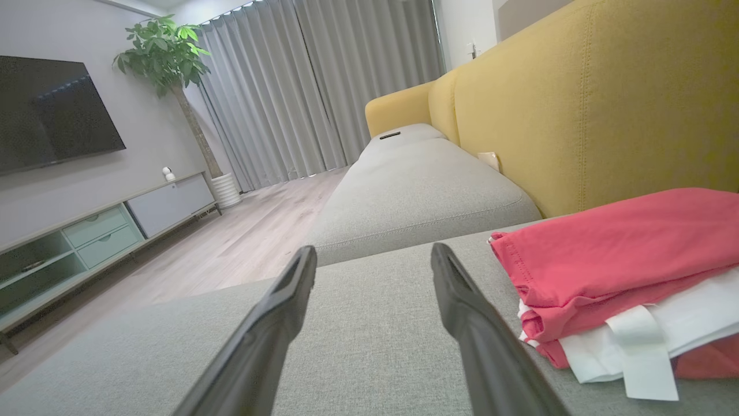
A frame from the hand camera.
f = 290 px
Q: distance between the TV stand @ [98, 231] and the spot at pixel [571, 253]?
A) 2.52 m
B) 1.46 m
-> A)
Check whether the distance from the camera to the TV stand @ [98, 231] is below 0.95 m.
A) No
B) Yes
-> A)
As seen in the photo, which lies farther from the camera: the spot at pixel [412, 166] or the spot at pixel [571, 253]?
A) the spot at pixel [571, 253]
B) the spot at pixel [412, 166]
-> B)
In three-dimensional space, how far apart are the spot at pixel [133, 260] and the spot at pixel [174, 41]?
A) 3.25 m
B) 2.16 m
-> B)
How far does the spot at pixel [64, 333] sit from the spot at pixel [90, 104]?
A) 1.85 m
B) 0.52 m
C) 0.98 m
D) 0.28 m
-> A)
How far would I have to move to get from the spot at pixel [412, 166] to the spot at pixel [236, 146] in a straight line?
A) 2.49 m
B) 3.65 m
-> B)
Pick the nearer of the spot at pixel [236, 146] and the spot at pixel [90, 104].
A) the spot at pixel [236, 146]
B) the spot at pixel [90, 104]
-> B)
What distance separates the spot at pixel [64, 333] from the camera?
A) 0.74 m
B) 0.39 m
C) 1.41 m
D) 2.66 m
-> C)
